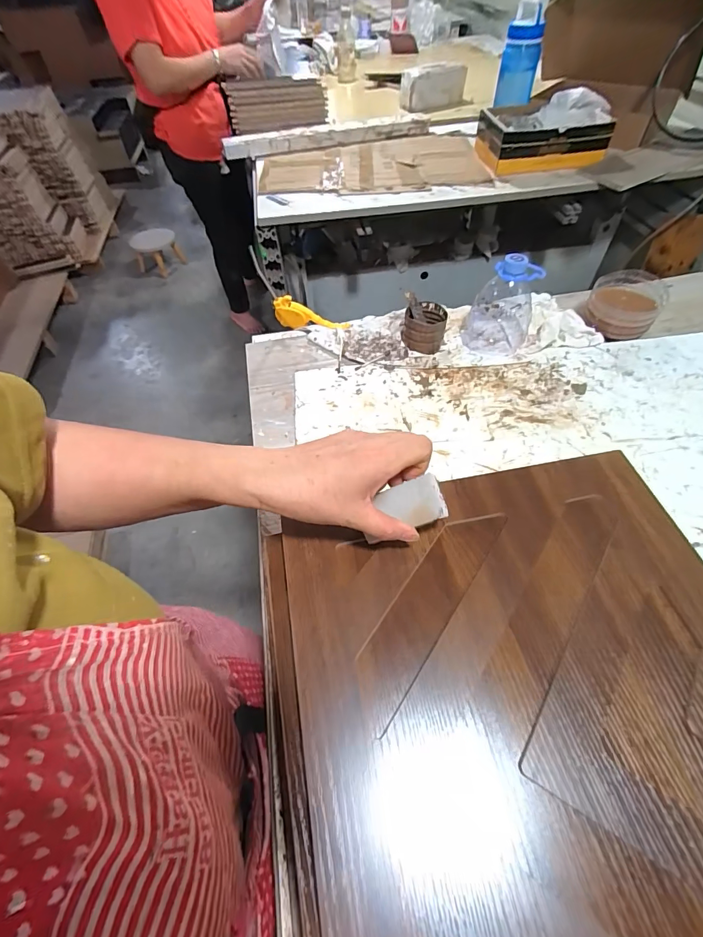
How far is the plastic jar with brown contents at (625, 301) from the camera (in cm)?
63.3
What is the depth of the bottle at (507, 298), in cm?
59.4
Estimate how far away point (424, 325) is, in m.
0.596
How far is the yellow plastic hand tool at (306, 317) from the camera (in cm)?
68.2
